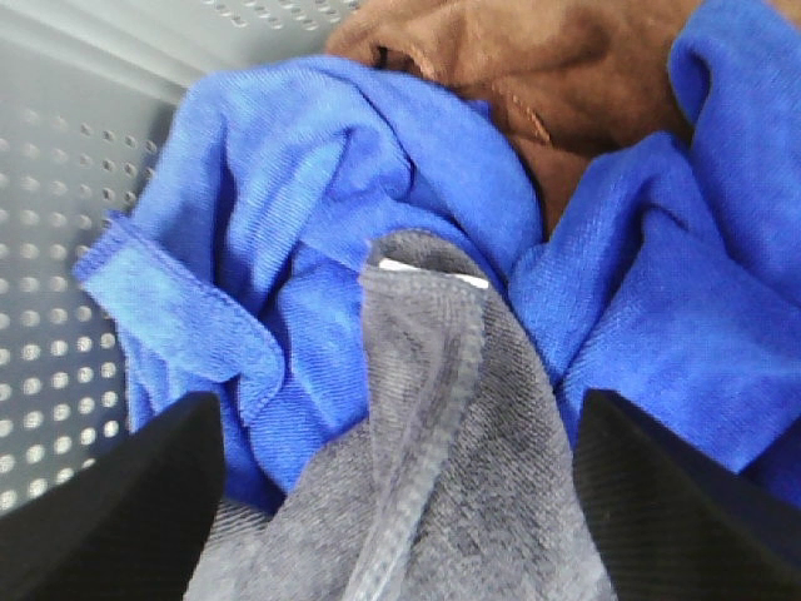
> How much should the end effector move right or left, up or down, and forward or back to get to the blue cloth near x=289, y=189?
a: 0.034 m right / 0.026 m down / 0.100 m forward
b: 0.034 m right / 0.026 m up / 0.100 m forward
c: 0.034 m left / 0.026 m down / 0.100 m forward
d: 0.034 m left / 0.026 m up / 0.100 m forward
d: 0.034 m left / 0.026 m up / 0.100 m forward
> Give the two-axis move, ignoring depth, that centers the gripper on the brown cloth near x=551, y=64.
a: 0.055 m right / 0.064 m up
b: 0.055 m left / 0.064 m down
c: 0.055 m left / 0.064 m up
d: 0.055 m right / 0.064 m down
a: 0.055 m right / 0.064 m up
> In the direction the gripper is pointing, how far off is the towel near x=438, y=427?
0.010 m
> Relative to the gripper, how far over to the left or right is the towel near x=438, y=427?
0.009 m right
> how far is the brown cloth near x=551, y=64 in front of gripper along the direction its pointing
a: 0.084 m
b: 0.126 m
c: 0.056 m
b: 0.126 m
